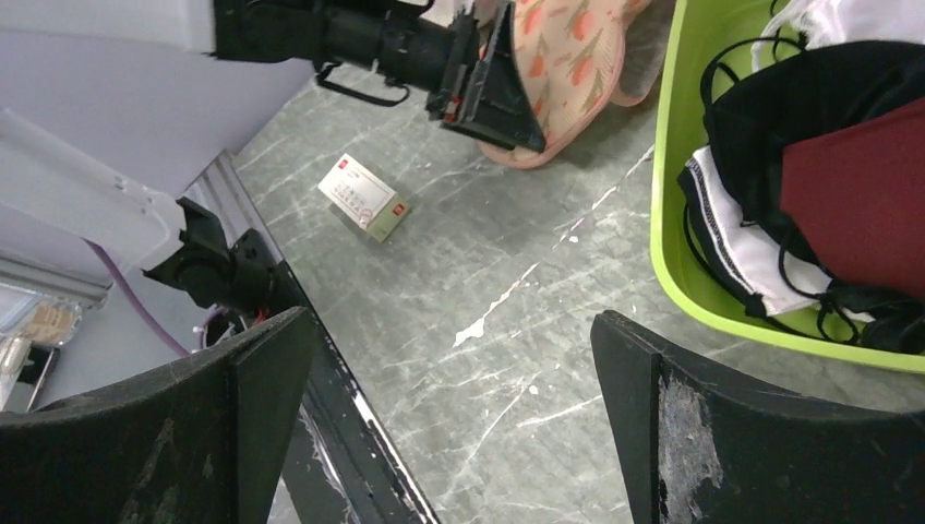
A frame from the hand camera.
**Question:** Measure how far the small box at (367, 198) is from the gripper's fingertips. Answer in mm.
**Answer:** 402 millimeters

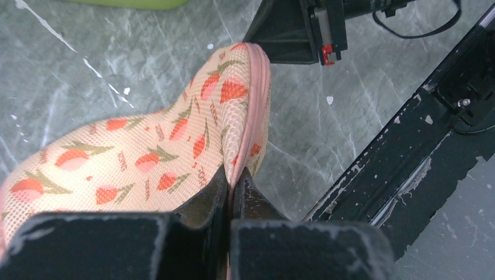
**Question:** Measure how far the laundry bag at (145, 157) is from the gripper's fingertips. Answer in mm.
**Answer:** 144 millimeters

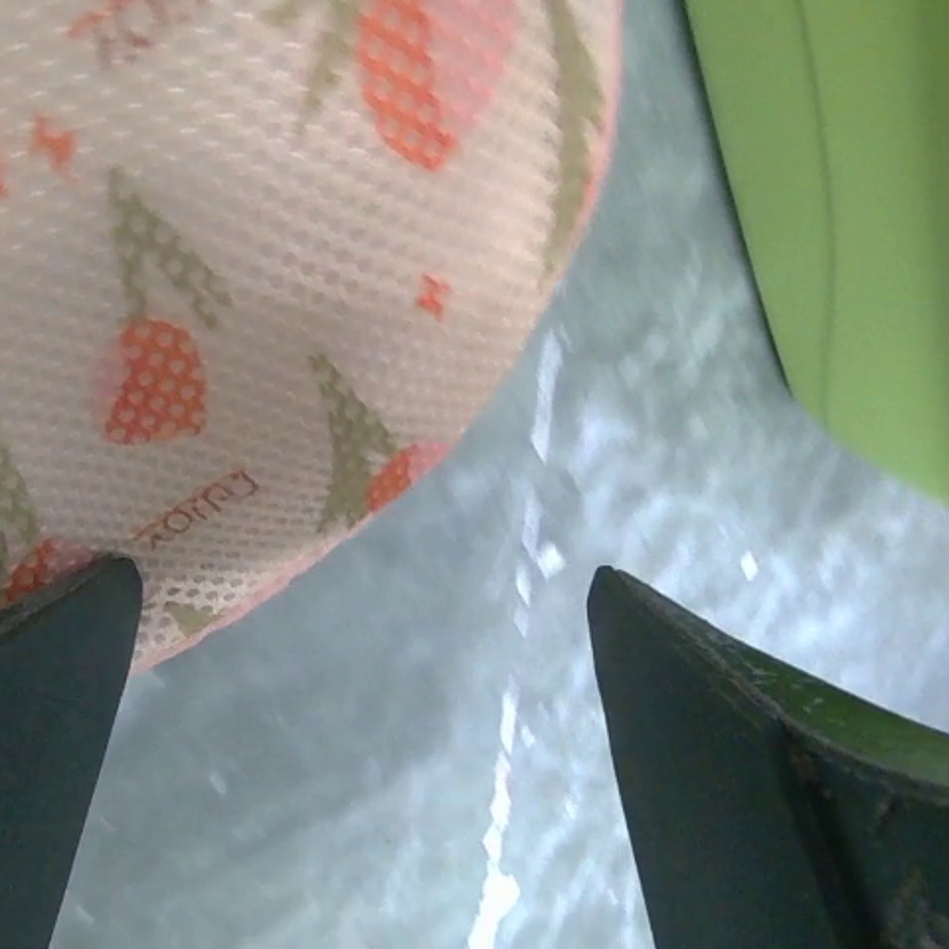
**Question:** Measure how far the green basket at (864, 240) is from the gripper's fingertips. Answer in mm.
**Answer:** 136 millimeters

